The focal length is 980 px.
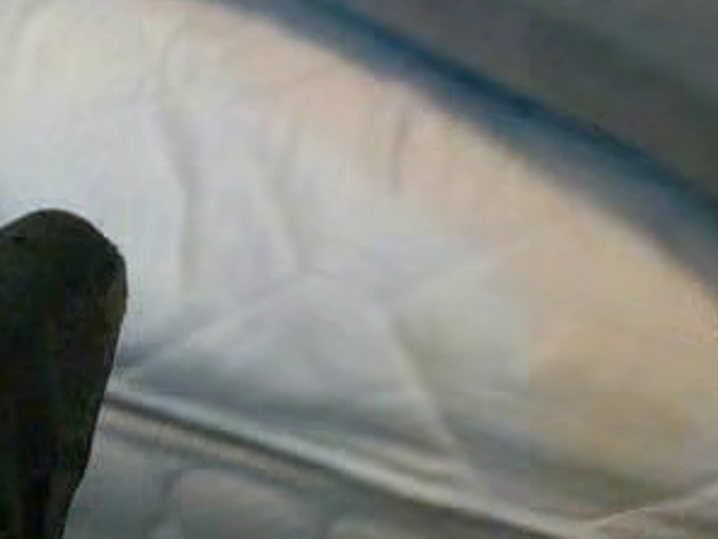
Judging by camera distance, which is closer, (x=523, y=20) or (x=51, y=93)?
(x=523, y=20)

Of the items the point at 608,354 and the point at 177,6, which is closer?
the point at 608,354

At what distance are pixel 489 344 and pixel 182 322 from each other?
117mm

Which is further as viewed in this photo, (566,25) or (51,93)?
(51,93)

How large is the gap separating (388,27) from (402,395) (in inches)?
6.11

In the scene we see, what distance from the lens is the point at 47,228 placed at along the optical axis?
0.094 meters

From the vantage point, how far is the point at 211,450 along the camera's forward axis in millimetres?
401

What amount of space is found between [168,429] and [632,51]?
232 mm

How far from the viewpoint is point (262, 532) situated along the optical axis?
42.5cm

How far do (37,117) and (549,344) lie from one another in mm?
232

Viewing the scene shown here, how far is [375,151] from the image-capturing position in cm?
38.7

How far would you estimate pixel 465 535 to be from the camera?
388mm

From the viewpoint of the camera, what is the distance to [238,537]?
0.433 m

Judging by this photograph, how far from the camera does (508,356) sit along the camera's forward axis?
0.350 m

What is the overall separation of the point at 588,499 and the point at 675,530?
32 mm

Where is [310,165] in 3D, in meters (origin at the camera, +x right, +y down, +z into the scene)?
(-0.019, -0.041, 0.387)

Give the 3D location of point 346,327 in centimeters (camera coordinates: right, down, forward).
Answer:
(-0.4, 2.1, 36.3)

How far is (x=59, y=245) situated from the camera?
0.092m

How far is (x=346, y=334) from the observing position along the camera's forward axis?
0.363 metres

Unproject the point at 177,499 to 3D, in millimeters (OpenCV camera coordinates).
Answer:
(-77, 98, 428)
